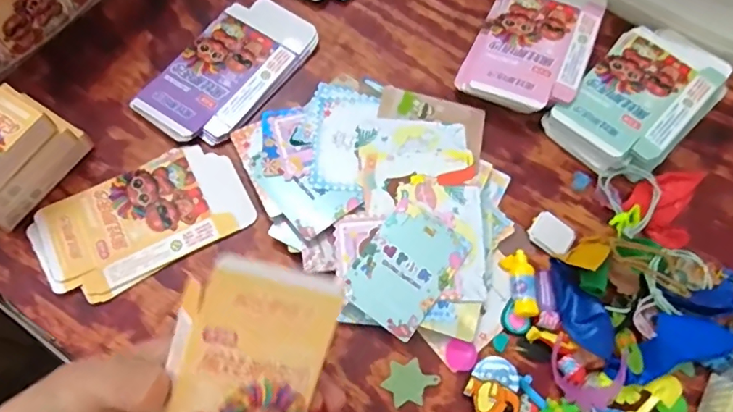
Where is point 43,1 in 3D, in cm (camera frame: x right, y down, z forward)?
(-26.5, -16.8, 43.3)

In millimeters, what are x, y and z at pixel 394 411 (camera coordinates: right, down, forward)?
(19, 140, 363)

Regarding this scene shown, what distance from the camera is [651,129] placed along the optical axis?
1.391ft

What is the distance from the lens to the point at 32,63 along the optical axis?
0.458 metres

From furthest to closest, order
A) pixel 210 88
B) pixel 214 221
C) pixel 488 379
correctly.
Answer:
1. pixel 210 88
2. pixel 214 221
3. pixel 488 379

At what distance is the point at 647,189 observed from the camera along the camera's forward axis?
0.424 meters

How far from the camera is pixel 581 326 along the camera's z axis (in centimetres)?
36.7

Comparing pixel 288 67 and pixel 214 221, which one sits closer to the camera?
pixel 214 221

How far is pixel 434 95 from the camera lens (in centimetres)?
46.1

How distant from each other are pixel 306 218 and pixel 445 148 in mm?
123

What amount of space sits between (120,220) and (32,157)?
73mm

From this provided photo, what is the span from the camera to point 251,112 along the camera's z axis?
44.0 centimetres

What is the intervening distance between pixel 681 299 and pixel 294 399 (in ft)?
0.941

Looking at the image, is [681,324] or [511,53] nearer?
[681,324]

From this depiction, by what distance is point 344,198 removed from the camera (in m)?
0.398

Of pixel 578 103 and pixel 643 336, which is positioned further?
pixel 578 103

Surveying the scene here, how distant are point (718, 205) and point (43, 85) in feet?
1.833

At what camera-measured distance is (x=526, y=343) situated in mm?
379

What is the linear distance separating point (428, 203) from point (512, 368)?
0.129 m

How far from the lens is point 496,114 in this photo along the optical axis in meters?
0.448

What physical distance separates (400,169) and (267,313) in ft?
0.634

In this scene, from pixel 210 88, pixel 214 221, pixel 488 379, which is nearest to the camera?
pixel 488 379

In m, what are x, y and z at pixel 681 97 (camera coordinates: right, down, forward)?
(0.255, -0.088, 0.438)
